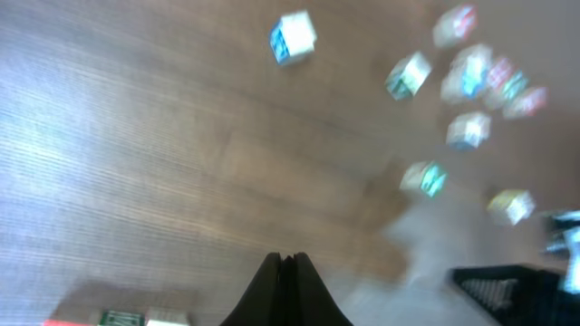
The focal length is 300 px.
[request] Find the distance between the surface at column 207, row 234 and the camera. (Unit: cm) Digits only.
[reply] 25.2
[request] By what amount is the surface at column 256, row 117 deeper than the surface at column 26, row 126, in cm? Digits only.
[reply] 7.0
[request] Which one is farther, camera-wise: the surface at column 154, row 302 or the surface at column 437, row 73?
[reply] surface at column 437, row 73
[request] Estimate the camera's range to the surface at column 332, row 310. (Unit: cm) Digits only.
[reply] 5.9
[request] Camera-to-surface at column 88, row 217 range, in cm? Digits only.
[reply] 21.7
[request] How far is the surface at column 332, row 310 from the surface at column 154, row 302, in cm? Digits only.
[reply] 22.3
